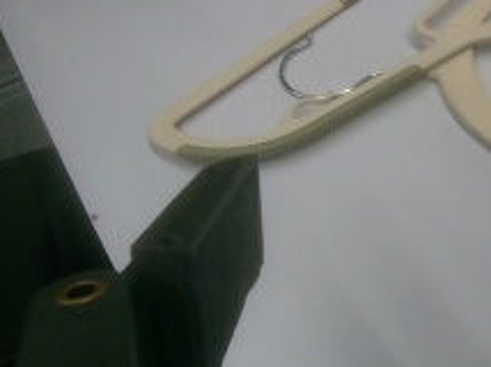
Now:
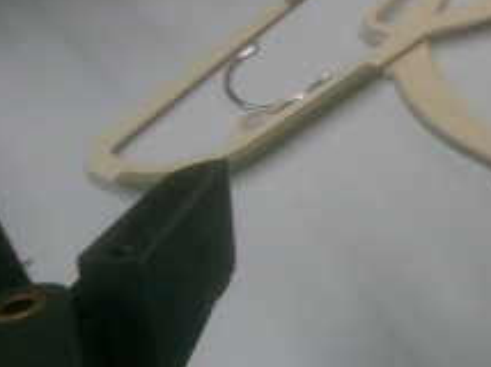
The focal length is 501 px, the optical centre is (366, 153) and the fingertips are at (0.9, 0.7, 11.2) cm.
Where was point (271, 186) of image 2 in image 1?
[316, 171]
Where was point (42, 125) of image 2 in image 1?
[112, 95]
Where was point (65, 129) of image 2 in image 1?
[132, 101]
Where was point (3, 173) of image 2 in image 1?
[76, 135]
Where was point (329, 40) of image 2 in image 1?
[378, 40]
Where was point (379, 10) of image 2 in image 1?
[428, 16]
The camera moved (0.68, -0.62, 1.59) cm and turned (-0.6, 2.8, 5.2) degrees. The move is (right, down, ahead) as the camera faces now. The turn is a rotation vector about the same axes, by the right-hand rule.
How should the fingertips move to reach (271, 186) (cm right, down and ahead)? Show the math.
In image 1: (316, 171)
Lens distortion: small
With the camera's turn undone = (316, 171) rotated by (0.6, -2.8, -5.2) degrees = (293, 171)
Disparity in x = 293 - 271 = 22 px
Pixels from centre = 293 - 366 = -73 px
Depth = (focal length * move right - pixels from centre * move ahead) / disparity = (501 * 0.68 - (-73) * 1.59) / 22 = (340.68 - (-116.07)) / 22 = 456.75 / 22 = 20.8 cm
Right of the camera = (x - centre x) * depth / focal length = (271 - 366) * 20.8 / 501 = -3.9 cm
Down from the camera = (y - centre y) * depth / focal length = (186 - 153) * 20.8 / 501 = 1.4 cm
Offset = (right, down, depth) - fingertips = (-3.9, 1.4, 20.8) - (0.9, 0.7, 11.2) = (-4.8, 0.7, 9.6) cm
Would closing now pinch that exact spot? no
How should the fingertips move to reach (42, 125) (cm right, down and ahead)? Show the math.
In image 1: (112, 95)
Lens distortion: small
With the camera's turn undone = (112, 95) rotated by (0.6, -2.8, -5.2) degrees = (76, 113)
Disparity in x = 76 - 42 = 34 px
Pixels from centre = 76 - 366 = -290 px
Depth = (focal length * move right - pixels from centre * move ahead) / disparity = (501 * 0.68 - (-290) * 1.59) / 34 = (340.68 - (-461.1)) / 34 = 801.78 / 34 = 23.6 cm
Right of the camera: about -15.4 cm
Down from the camera: about -1.4 cm
Offset = (right, down, depth) - fingertips = (-15.4, -1.4, 23.6) - (0.9, 0.7, 11.2) = (-16.3, -2.1, 12.4) cm
Would closing now pinch that exact spot? no
